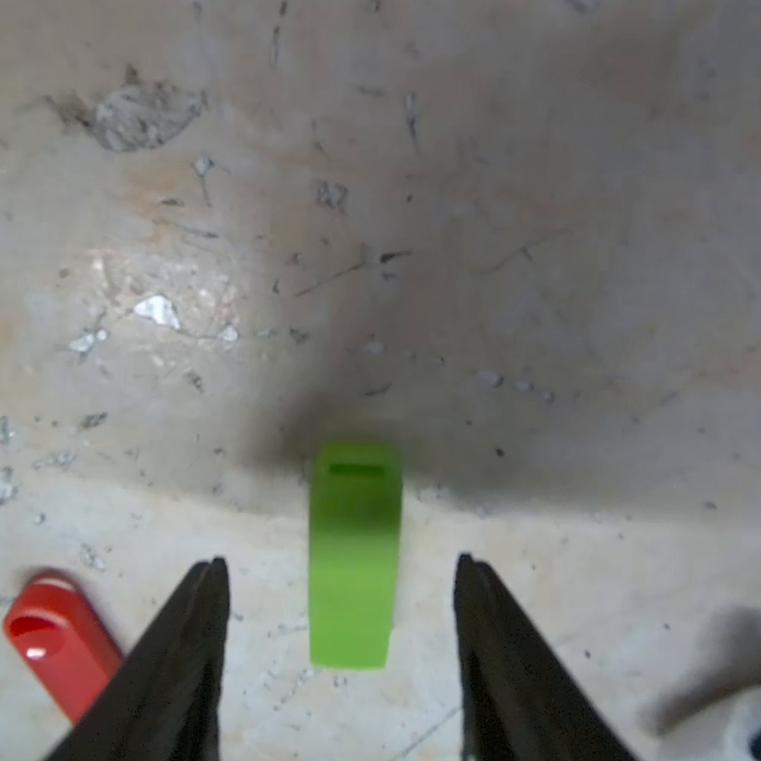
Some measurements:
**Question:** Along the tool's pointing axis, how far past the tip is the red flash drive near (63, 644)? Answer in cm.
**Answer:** Still 1.2 cm.

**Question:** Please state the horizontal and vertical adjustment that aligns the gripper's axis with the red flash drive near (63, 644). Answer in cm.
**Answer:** It's 6.5 cm left and 3.2 cm down in the gripper's frame.

